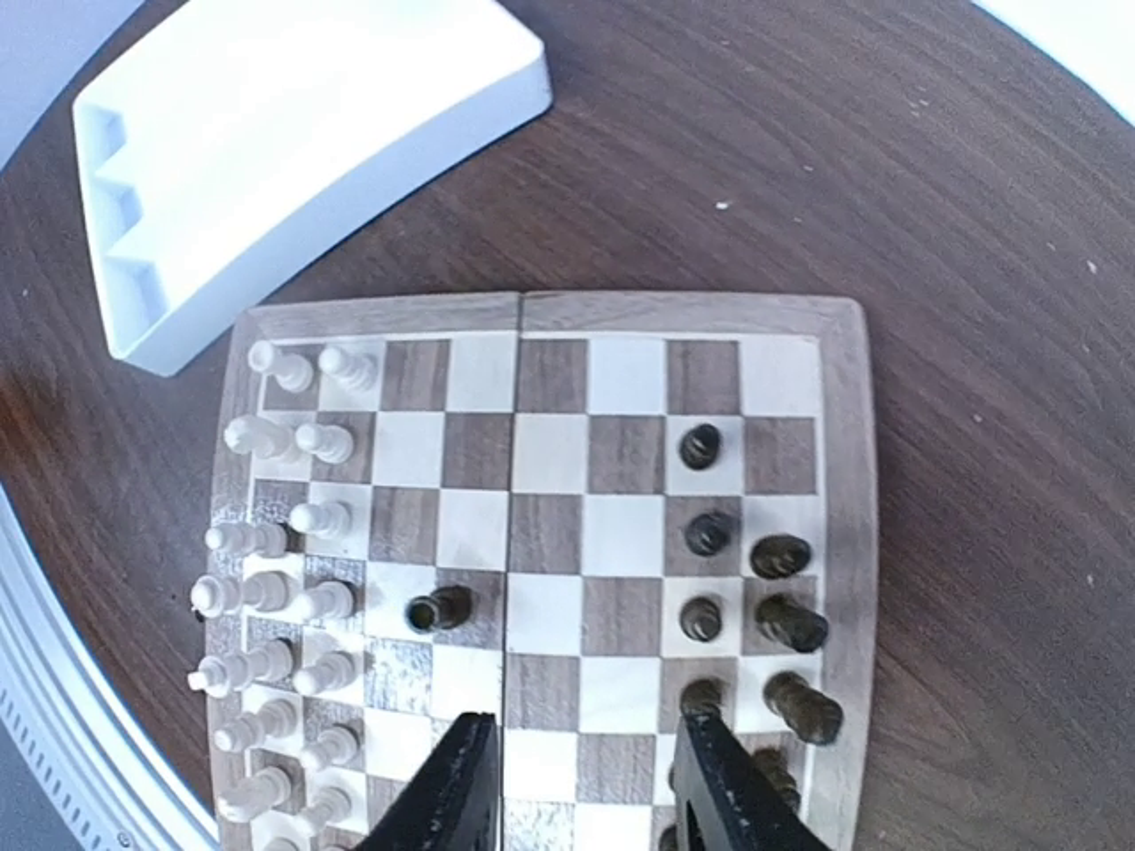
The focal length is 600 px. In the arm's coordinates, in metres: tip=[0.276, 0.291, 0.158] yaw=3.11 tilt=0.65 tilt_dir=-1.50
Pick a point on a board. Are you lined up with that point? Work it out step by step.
Board: at (515, 474)
Going straight down, the gripper lands at: (612, 645)
Offset right in the image ≈ -0.036 m
Offset up in the image ≈ 0.065 m
Image right, in the arm's axes = (cos(yaw), sin(yaw)) = (cos(3.11), sin(3.11)) = (-1.000, 0.032)
Image up, in the arm's axes = (-sin(yaw), cos(yaw)) = (-0.032, -1.000)
Move = offset right · image right + offset up · image up = -0.036 · (-1.000, 0.032) + 0.065 · (-0.032, -1.000) = (0.034, -0.066) m
New position = tip + move = (0.276, 0.291) + (0.034, -0.066) = (0.310, 0.225) m
Distance to move = √(0.034² + (-0.066)²) = 0.074 m
Lined up (within 0.02 m)? 0.074 ≥ 0.02, so no
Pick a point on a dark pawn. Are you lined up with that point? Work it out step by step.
Dark pawn: at (786, 621)
Going straight down, the gripper lands at: (612, 645)
Offset right in the image ≈ 0.062 m
Offset up in the image ≈ 0.007 m
Image right, in the arm's axes = (cos(yaw), sin(yaw)) = (cos(3.11), sin(3.11)) = (-1.000, 0.032)
Image up, in the arm's axes = (-sin(yaw), cos(yaw)) = (-0.032, -1.000)
Move = offset right · image right + offset up · image up = 0.062 · (-1.000, 0.032) + 0.007 · (-0.032, -1.000) = (-0.062, -0.005) m
New position = tip + move = (0.276, 0.291) + (-0.062, -0.005) = (0.214, 0.286) m
Distance to move = √((-0.062)² + (-0.005)²) = 0.062 m
Lined up (within 0.02 m)? 0.062 ≥ 0.02, so no
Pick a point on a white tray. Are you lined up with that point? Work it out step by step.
White tray: at (258, 128)
Going straight down, the gripper lands at: (612, 645)
Offset right in the image ≈ -0.209 m
Offset up in the image ≈ 0.285 m
Image right, in the arm's axes = (cos(yaw), sin(yaw)) = (cos(3.11), sin(3.11)) = (-1.000, 0.032)
Image up, in the arm's axes = (-sin(yaw), cos(yaw)) = (-0.032, -1.000)
Move = offset right · image right + offset up · image up = -0.209 · (-1.000, 0.032) + 0.285 · (-0.032, -1.000) = (0.200, -0.292) m
New position = tip + move = (0.276, 0.291) + (0.200, -0.292) = (0.476, -0.001) m
Distance to move = √(0.200² + (-0.292)²) = 0.354 m
Lined up (within 0.02 m)? 0.354 ≥ 0.02, so no
